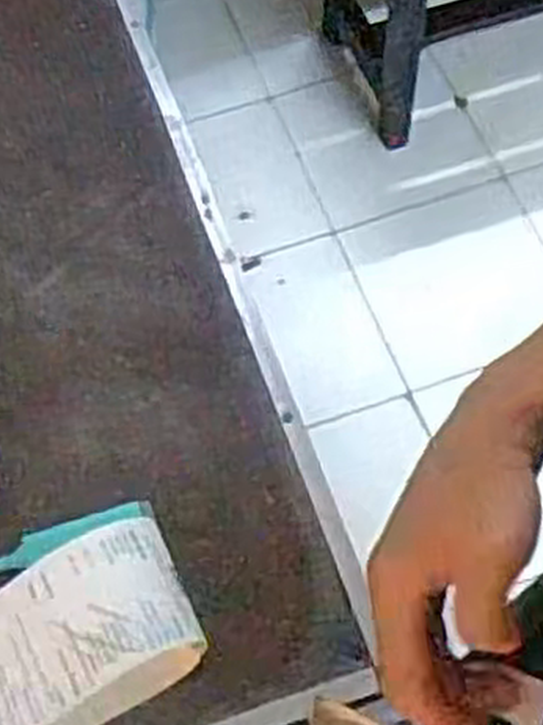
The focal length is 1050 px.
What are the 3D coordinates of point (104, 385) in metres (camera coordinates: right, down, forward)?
(-0.113, 0.014, 0.708)

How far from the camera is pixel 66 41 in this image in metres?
0.873

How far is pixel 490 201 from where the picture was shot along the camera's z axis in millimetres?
1708

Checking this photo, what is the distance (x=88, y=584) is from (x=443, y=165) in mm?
1291

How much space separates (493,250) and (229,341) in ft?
3.517

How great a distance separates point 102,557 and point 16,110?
410mm

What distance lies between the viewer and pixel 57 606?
58.9 centimetres

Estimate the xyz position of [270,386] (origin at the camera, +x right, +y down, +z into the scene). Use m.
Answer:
(-0.001, 0.015, 0.700)

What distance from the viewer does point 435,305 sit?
1709mm

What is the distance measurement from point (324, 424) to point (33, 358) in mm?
876

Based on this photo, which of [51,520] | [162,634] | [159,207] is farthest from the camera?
[159,207]

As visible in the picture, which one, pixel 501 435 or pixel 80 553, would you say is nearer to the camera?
pixel 501 435

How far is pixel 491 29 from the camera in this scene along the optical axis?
1.782 metres

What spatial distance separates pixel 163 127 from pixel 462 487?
44.6cm

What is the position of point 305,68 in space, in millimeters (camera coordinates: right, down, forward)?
(60, -523, 1825)

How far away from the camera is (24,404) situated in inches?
27.39

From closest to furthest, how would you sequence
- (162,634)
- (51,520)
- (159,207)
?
(162,634) → (51,520) → (159,207)

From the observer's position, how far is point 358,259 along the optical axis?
1.687m

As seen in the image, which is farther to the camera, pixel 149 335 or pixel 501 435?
pixel 149 335

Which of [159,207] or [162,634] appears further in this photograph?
[159,207]

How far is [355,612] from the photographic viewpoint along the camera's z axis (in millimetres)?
637

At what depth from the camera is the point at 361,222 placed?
171.2cm

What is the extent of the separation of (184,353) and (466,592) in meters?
0.303
